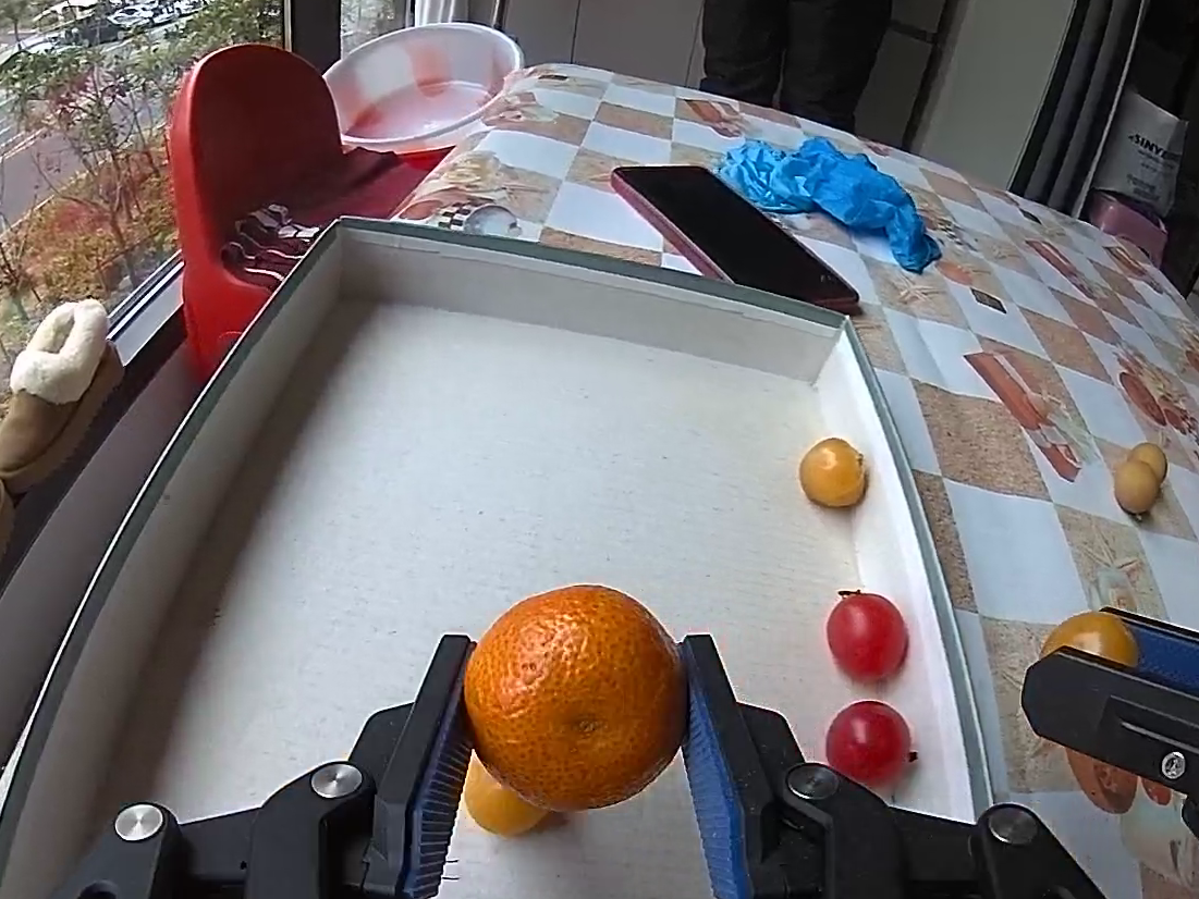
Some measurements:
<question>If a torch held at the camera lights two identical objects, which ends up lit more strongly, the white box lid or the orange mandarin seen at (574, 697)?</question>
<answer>The orange mandarin</answer>
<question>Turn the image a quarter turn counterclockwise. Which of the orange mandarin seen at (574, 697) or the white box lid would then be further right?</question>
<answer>The orange mandarin</answer>
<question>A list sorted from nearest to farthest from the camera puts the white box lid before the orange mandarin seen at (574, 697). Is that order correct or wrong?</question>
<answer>Wrong</answer>
